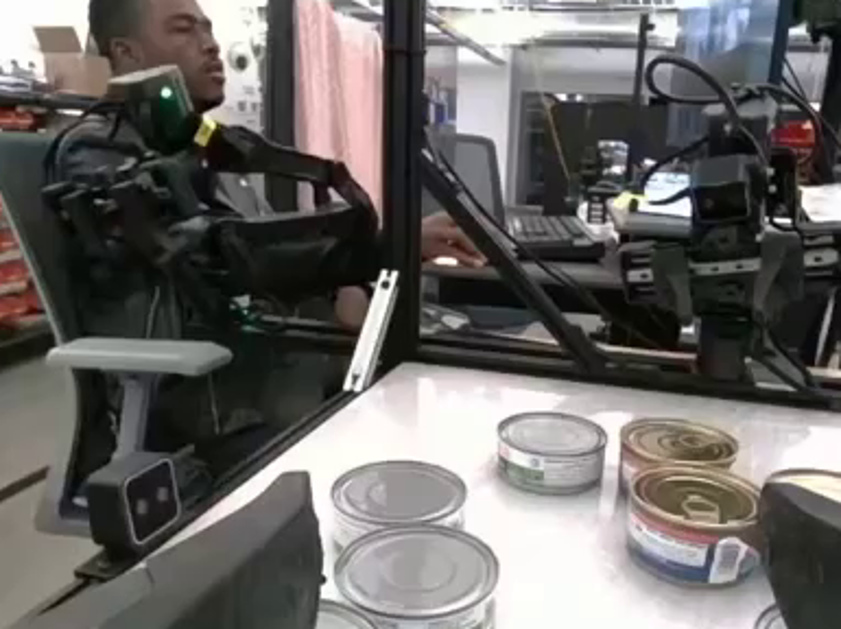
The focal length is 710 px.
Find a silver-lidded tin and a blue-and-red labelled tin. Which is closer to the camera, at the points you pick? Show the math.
Silver-lidded tin: pixel (418, 571), depth ~ 35.9 cm
Blue-and-red labelled tin: pixel (695, 505), depth ~ 42.4 cm
Compare the depths: 35.9 < 42.4
Closer to the camera: silver-lidded tin
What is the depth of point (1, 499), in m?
2.258
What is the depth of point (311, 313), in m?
0.923
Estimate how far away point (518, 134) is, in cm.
459.6
